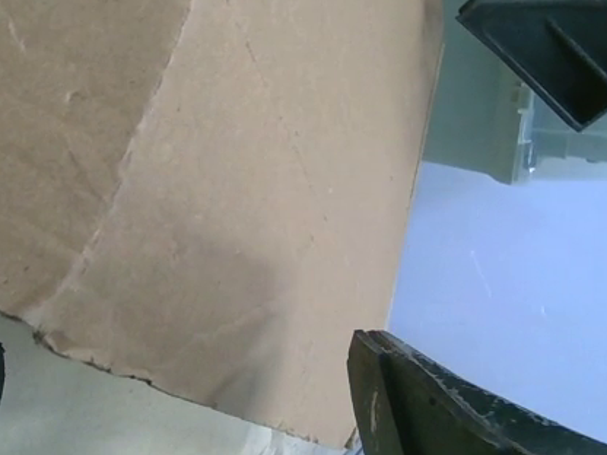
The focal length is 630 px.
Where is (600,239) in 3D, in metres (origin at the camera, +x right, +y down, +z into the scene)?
(0.343, 0.015, 0.785)

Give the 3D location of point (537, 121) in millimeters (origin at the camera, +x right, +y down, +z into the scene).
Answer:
(179, -82, 516)

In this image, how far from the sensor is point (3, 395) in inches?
5.96

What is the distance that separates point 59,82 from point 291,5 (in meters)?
0.07

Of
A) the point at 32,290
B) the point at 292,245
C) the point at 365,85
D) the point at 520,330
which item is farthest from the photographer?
the point at 520,330

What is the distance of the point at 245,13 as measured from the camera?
109mm

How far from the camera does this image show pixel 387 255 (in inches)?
12.01

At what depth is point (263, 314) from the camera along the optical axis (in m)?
0.15

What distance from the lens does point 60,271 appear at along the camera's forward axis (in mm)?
79

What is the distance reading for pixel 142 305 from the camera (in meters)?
0.10

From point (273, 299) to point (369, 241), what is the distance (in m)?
0.11

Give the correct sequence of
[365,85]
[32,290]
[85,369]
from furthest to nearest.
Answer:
1. [365,85]
2. [85,369]
3. [32,290]

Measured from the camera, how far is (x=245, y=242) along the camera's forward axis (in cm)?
12.8

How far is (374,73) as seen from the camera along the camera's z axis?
220 millimetres

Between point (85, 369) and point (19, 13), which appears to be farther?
point (85, 369)

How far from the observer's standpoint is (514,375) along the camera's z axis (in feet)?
2.63

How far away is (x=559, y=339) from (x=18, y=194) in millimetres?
801

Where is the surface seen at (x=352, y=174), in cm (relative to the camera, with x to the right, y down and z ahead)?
(1.5, -1.7, 20.9)

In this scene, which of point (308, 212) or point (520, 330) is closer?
point (308, 212)

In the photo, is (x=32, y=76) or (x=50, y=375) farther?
(x=50, y=375)

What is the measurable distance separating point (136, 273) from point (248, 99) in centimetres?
4.2

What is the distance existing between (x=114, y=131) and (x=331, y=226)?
0.12 m

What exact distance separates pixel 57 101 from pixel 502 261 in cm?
78.4
